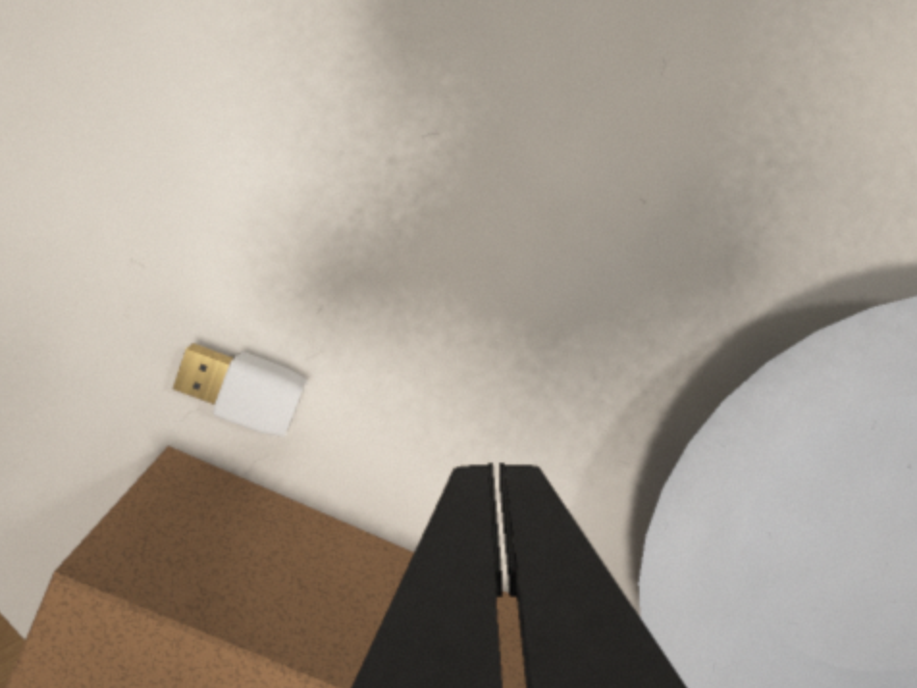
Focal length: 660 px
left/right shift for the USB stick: 6.1 centimeters left
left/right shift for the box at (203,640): 5.7 centimeters left
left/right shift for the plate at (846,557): 10.0 centimeters right
